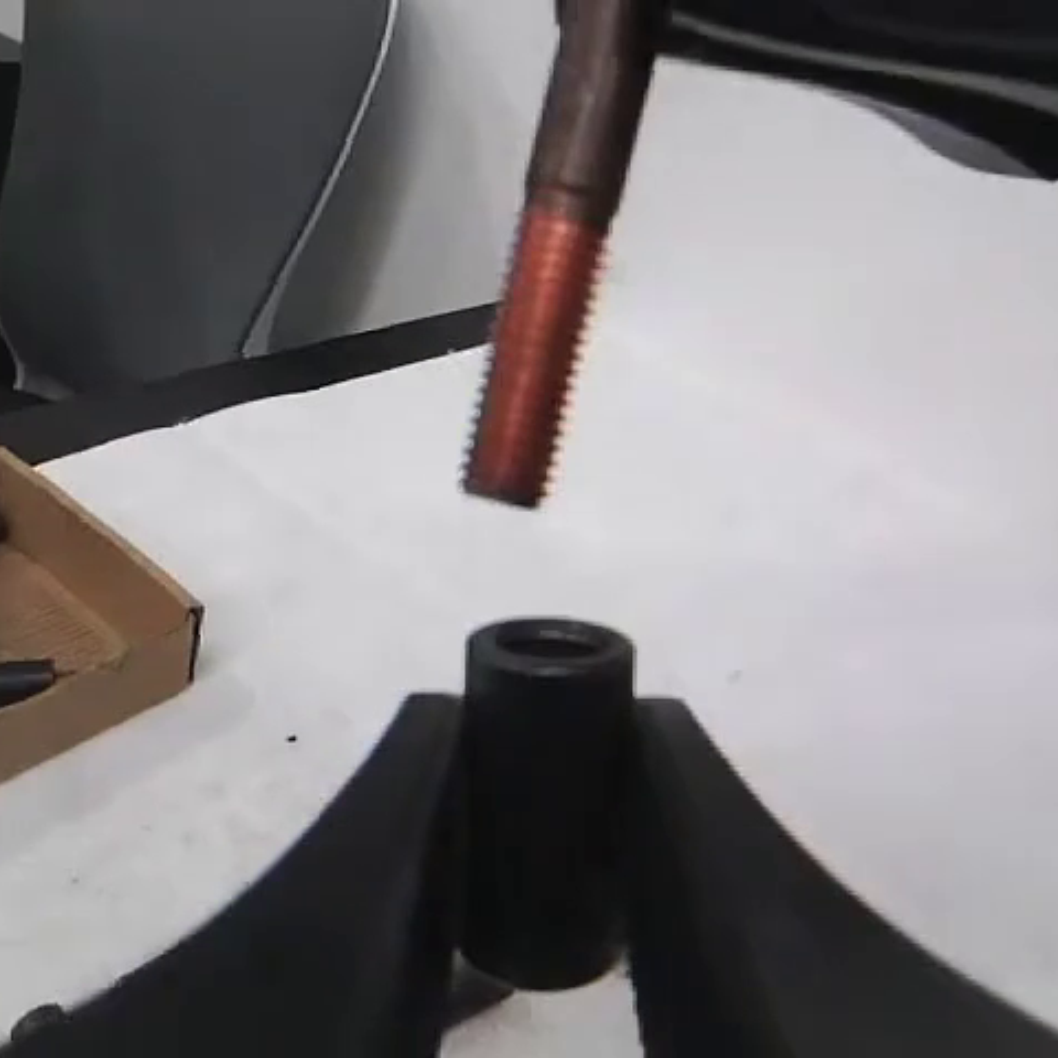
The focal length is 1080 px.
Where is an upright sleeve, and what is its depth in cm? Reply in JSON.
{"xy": [549, 818], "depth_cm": 10.4}
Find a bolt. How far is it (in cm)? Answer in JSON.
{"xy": [545, 329], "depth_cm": 10.3}
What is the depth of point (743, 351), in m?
0.829
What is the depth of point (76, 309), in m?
1.139
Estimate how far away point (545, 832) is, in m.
0.105
